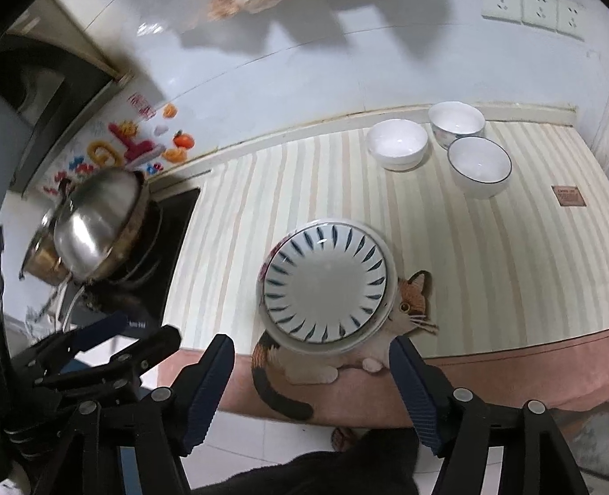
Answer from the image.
Would you say point (144, 149) sits under 100 centimetres away from the camera?
a: No b: Yes
b: Yes
Does the gap between the lens and point (414, 327) exceed 60 centimetres?
a: No b: Yes
a: No
How far is point (131, 133) from point (156, 313)?
a: 16 centimetres b: 27 centimetres c: 47 centimetres d: 80 centimetres
c: 47 centimetres
How far is point (414, 327) away from point (144, 149)?
a: 76 centimetres b: 175 centimetres c: 50 centimetres d: 115 centimetres
a: 76 centimetres
point (131, 133) or point (391, 335) nearer to camera
a: point (391, 335) b: point (131, 133)
a: point (391, 335)
